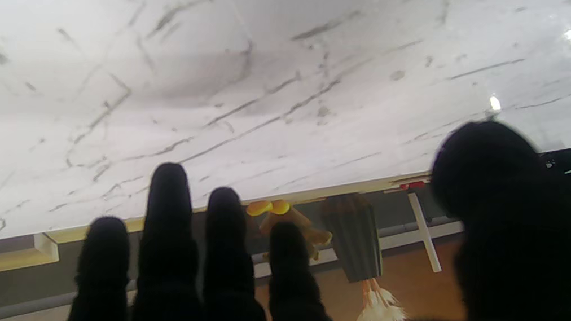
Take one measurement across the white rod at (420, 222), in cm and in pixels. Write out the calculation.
Real size ≈ 18.9 cm
Opposite edges: (411, 192), (437, 272)
Size in the image = √((437 - 411)² + (272 - 192)²) = 84 px
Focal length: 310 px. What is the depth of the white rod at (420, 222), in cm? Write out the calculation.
Distance from the camera = focal length × real size / size in the image = 310 × 18.9 / 84 = 69.8 cm
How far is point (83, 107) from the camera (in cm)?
13.6
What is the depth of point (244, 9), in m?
0.101
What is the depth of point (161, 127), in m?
0.166
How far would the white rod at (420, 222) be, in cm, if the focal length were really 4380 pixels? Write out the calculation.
Distance from the camera = focal length × real size / size in the image = 4380 × 18.9 / 84 = 985.5 cm
